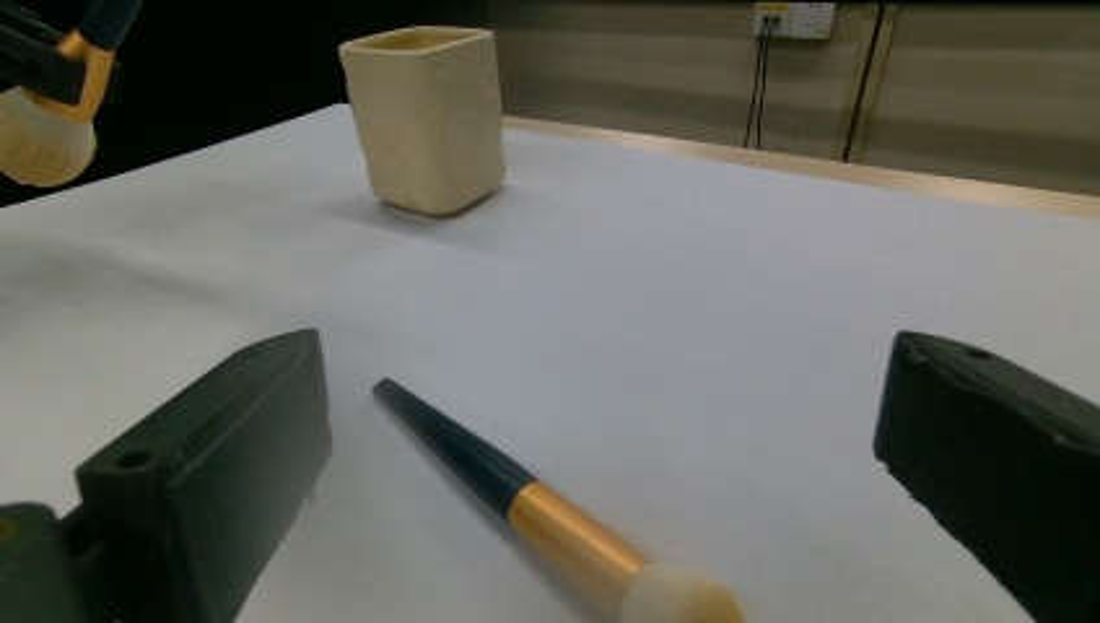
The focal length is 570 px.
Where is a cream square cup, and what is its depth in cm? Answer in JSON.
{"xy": [421, 76], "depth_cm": 33.1}
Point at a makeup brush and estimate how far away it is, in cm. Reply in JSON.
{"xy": [652, 593], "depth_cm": 14.1}
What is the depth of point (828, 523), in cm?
18.0
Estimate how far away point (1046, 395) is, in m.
0.067
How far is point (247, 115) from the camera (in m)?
0.920
